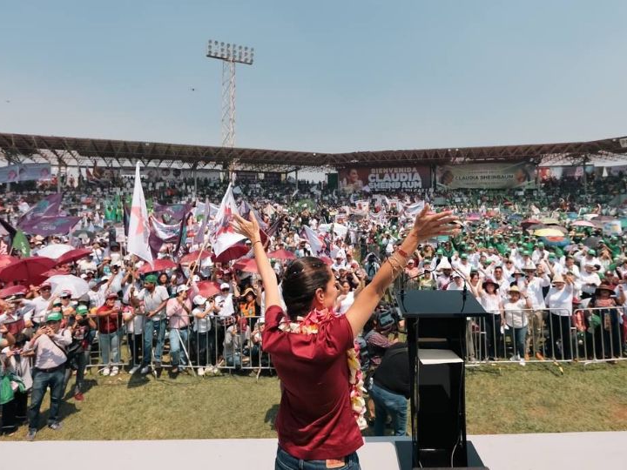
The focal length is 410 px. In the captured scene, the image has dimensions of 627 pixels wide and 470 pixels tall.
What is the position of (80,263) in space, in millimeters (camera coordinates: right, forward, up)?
(-6423, 11998, -786)

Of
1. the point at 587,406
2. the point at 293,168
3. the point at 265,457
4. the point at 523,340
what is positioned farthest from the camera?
the point at 293,168

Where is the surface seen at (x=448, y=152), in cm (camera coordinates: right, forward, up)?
(1294, 3749, 785)

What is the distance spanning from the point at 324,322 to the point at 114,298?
6902 mm

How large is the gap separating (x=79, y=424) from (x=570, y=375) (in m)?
7.25

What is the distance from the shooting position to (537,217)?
20.7 meters

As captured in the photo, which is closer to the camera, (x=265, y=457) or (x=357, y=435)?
(x=357, y=435)

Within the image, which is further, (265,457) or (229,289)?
(229,289)

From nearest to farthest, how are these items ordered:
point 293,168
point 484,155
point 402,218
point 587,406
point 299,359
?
point 299,359
point 587,406
point 402,218
point 484,155
point 293,168

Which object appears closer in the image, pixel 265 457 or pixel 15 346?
pixel 265 457

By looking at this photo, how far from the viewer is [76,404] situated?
6.37 m

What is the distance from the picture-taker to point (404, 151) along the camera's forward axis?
39.0 meters

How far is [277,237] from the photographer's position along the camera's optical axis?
1948 cm

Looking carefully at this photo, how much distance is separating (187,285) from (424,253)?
7.87 m

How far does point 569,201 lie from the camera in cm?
3461

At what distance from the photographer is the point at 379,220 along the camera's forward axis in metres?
20.9

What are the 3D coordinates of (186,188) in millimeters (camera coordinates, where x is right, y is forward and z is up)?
(-12429, 41750, 4634)

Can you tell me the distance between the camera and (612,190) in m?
35.3

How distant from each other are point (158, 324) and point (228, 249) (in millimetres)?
3119

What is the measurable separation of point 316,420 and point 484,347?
6.55 meters

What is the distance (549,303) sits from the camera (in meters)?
6.79

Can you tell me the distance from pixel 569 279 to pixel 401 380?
180 inches

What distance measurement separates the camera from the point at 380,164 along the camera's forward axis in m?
41.9
